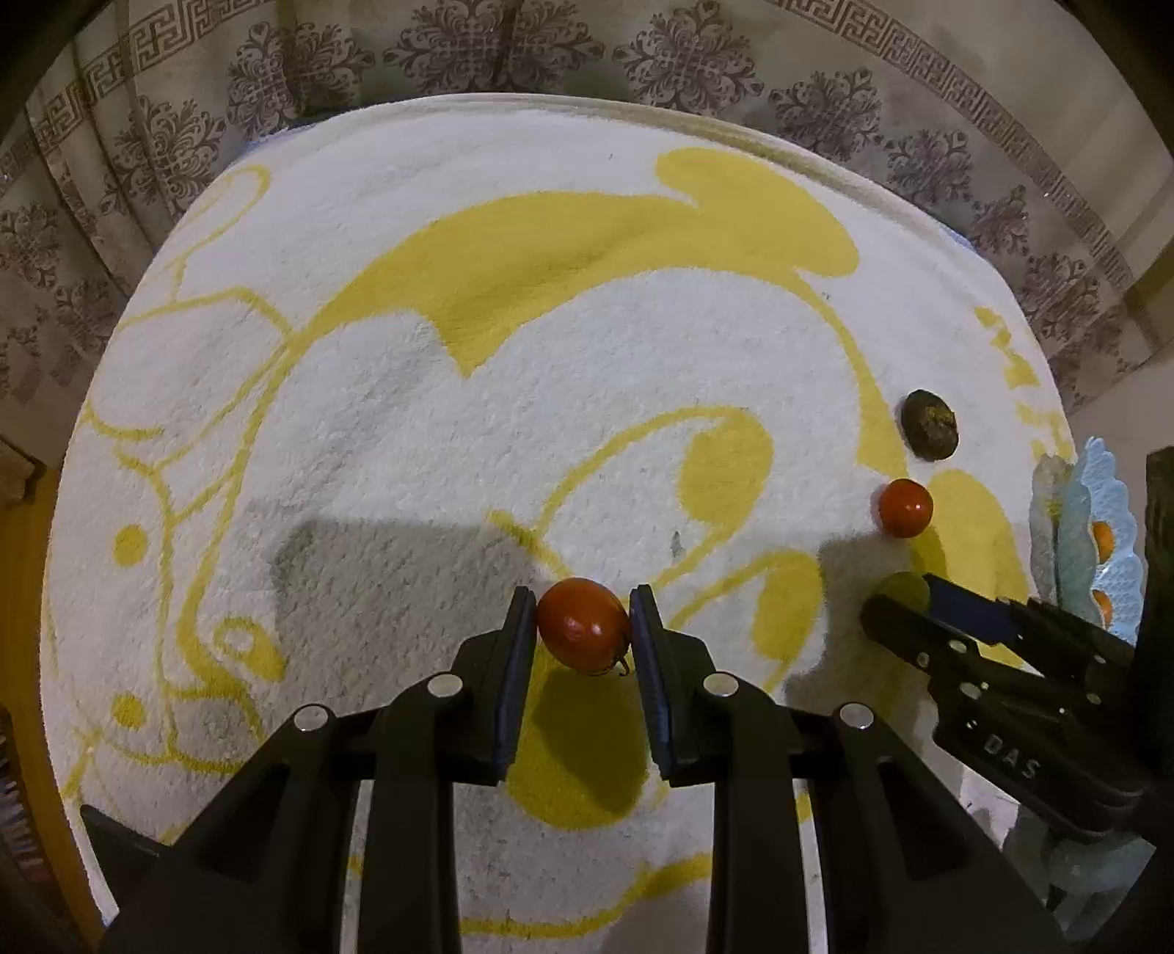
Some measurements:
If the rule is 'grab the small red tomato at [580, 614] unless it is closer to the camera than the dark brown fruit at [927, 419]', should the small red tomato at [580, 614] be grabbed?
no
Splitting the image down the middle and listing items per half, on which half's list, left or right, does the dark brown fruit at [927, 419] not appear?
left
If this image were projected onto a thin screen and watched from in front of the screen, would the small red tomato at [580, 614] appear to the left or right of the dark brown fruit at [927, 419]?
left
